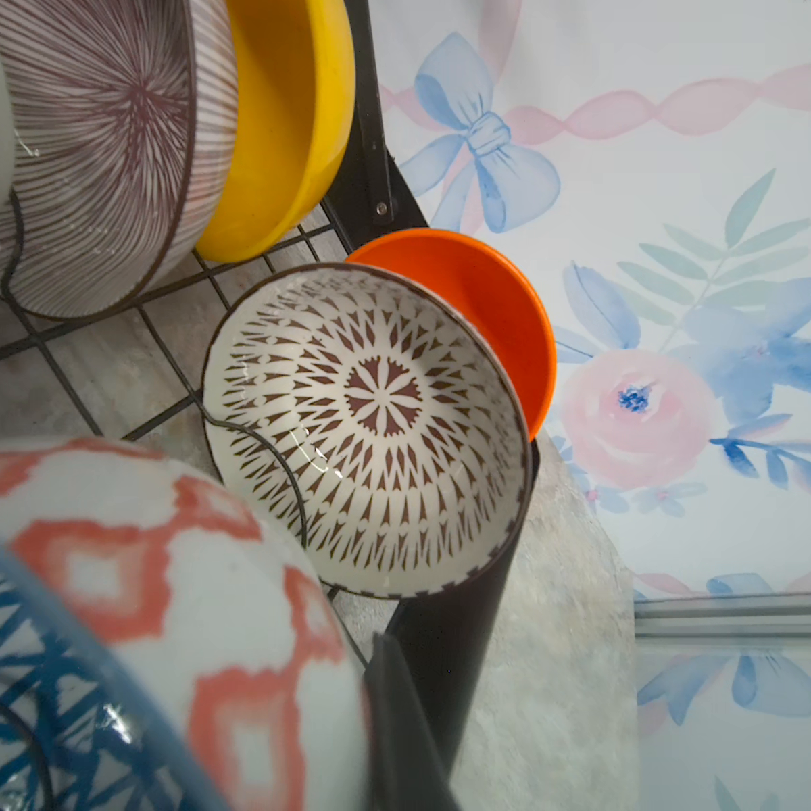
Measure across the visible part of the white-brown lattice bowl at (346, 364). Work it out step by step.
Real size ≈ 11.2 cm
Opposite edges: (279, 274), (478, 571)
Size in pixels = √((478 - 279)² + (571 - 274)²) = 358 px
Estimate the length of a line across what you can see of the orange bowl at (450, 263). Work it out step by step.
Real size ≈ 9.0 cm
Opposite edges: (400, 231), (555, 383)
Size in pixels = √((555 - 400)² + (383 - 231)²) = 217 px
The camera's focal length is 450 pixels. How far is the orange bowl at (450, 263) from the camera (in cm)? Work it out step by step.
Depth = focal length × real size / size in pixels = 450 × 9.0 / 217 = 18.7 cm
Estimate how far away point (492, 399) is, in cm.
13.9
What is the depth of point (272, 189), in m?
0.158
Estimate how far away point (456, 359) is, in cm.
14.8
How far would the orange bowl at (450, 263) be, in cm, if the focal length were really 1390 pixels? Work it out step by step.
Depth = focal length × real size / size in pixels = 1390 × 9.0 / 217 = 57.6 cm
